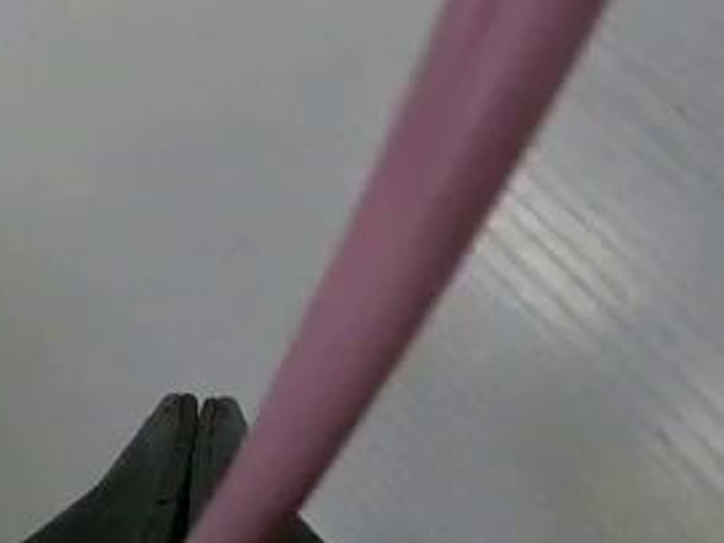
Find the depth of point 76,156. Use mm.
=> Close to 270 millimetres.
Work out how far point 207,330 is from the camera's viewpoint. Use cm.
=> Point 207,330 sits about 23.9 centimetres away.
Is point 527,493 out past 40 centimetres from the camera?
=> no
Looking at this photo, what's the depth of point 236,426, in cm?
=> 12.8 centimetres from the camera.
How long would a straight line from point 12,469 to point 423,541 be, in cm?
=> ~10.5 centimetres
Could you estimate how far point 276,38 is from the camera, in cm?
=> The depth is 25.7 centimetres.
